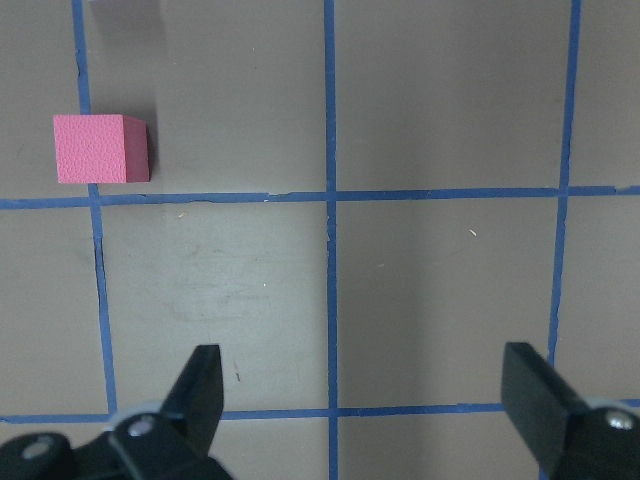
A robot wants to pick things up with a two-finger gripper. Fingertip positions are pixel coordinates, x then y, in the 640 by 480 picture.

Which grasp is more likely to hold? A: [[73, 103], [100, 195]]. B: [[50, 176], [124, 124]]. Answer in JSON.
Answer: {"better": "A", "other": "finger_hits_object"}

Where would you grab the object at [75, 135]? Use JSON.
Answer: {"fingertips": [[88, 101], [116, 196]]}

